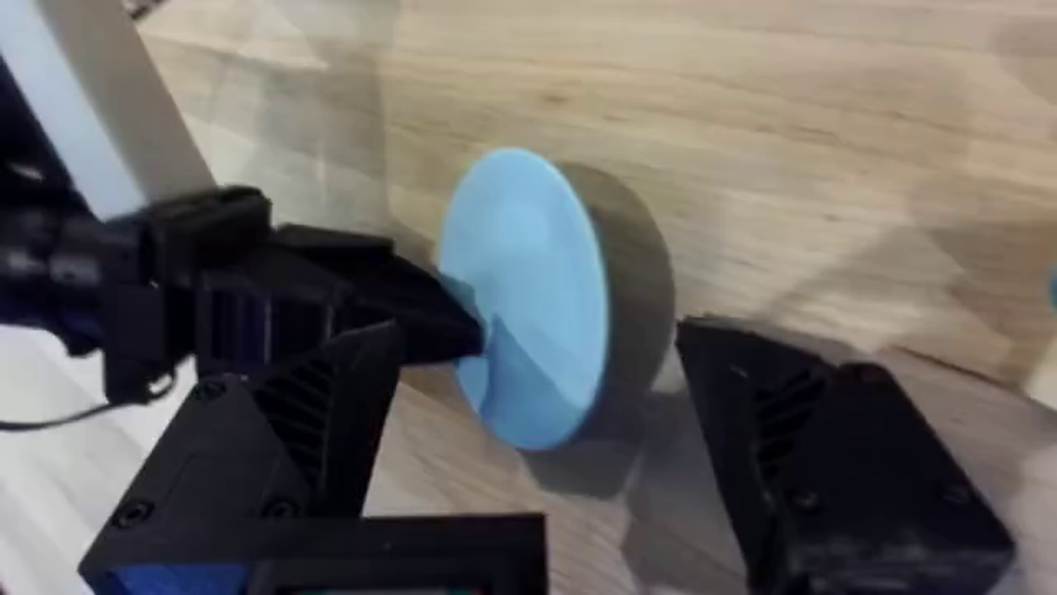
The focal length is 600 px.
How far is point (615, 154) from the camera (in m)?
0.242
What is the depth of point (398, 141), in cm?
30.6
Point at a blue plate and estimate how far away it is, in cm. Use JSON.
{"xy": [522, 266], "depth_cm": 23.5}
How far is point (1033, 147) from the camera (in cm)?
17.3
